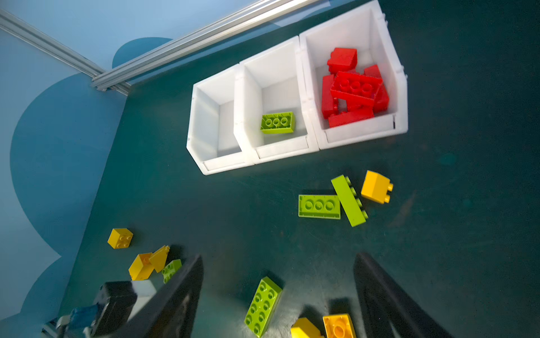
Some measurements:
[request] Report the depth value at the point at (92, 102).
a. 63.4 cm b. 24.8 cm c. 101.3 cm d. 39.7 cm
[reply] a
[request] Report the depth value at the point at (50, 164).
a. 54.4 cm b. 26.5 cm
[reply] a
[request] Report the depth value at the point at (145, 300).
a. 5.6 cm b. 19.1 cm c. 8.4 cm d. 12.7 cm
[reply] b
